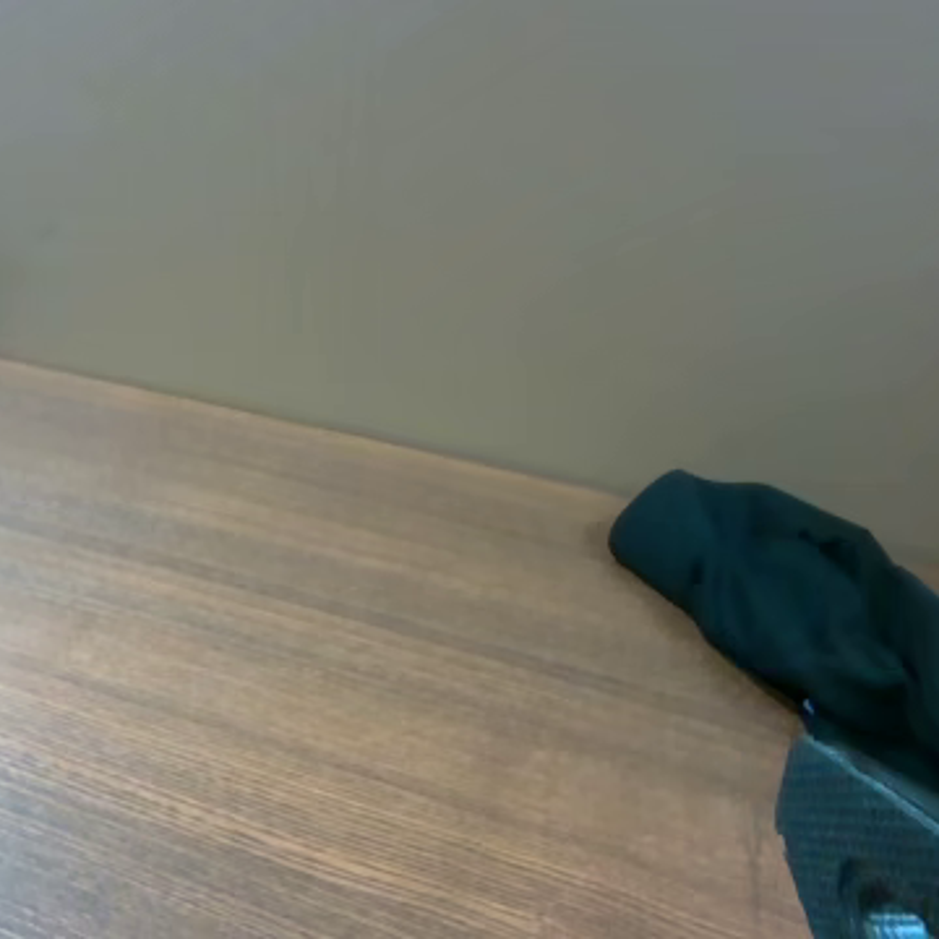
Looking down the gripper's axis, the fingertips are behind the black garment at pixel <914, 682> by 22.7 cm.
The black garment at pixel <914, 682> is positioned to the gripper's right.
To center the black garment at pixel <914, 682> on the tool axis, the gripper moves 22.8 cm right and 16.8 cm down.
